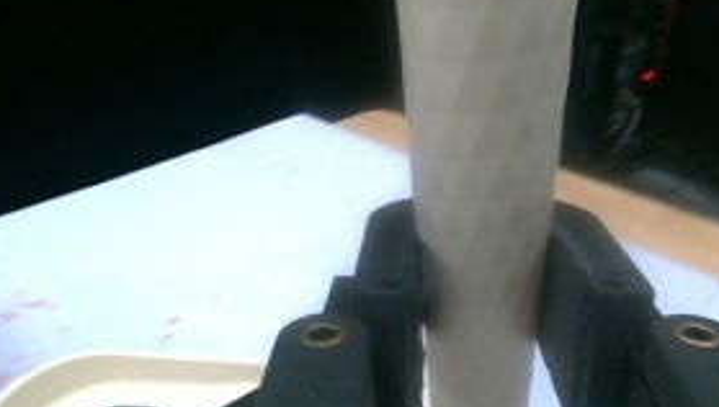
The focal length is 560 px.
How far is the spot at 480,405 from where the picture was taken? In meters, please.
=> around 0.106 meters
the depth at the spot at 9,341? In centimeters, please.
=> around 30.3 centimeters
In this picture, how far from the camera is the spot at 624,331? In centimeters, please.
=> around 7.1 centimeters
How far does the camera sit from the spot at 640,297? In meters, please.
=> around 0.070 meters
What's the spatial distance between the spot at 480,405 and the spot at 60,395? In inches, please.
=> around 8.6 inches
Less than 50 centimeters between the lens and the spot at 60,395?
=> yes
